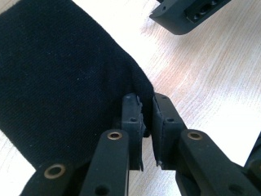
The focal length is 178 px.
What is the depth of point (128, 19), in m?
0.140
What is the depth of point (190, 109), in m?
0.131
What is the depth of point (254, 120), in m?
0.133
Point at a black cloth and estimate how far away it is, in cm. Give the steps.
Pixel: (47, 81)
Opposite edges: (2, 130), (110, 37)
Size in pixels = √((110 - 2)² + (130 - 37)²) = 143 px
Actual size ≈ 7.1 cm
Depth = focal length × actual size / size in pixels = 178 × 7.1 / 143 = 8.8 cm
